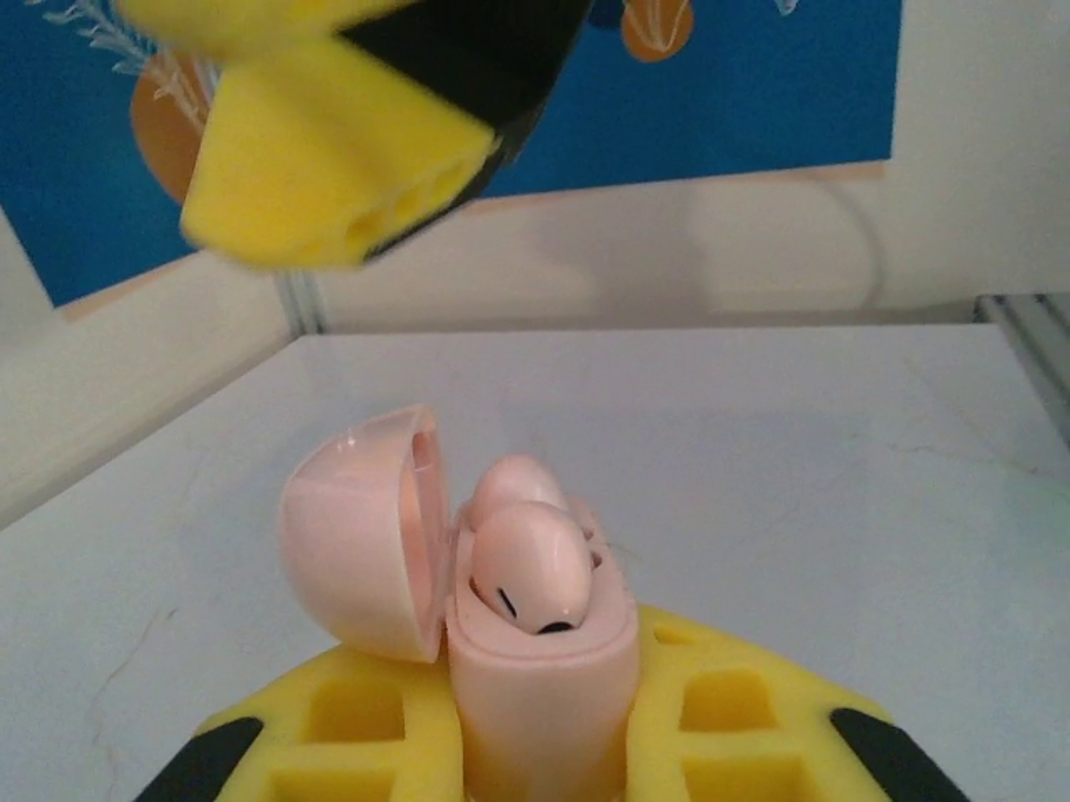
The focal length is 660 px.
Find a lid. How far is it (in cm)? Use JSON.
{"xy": [365, 505], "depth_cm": 6.4}
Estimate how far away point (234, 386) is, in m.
0.674
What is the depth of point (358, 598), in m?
0.063
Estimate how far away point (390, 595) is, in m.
0.062
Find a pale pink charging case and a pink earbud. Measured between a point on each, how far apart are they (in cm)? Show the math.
Pale pink charging case: pixel (377, 558), depth: about 6.2 cm
Pink earbud: pixel (529, 550), depth: about 6.7 cm
Offset across the image: about 1.4 cm
Depth offset = 6.7 - 6.2 = 0.5 cm
Distance = sqrt(offset across the image^2 + depth offset^2) = sqrt(1.4^2 + 0.5^2) = 1.5 cm
